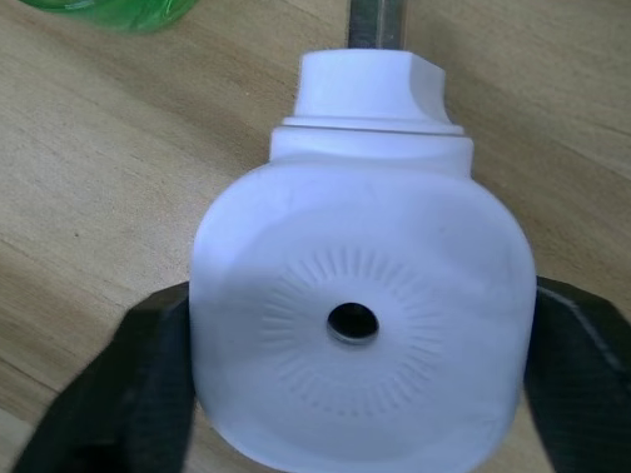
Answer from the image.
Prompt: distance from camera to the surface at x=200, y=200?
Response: Looks like 121 mm.

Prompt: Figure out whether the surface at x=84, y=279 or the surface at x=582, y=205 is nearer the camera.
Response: Should be the surface at x=582, y=205.

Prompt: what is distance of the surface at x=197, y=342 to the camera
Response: 86 mm from the camera.

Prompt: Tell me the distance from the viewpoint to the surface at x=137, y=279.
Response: The depth is 128 mm.

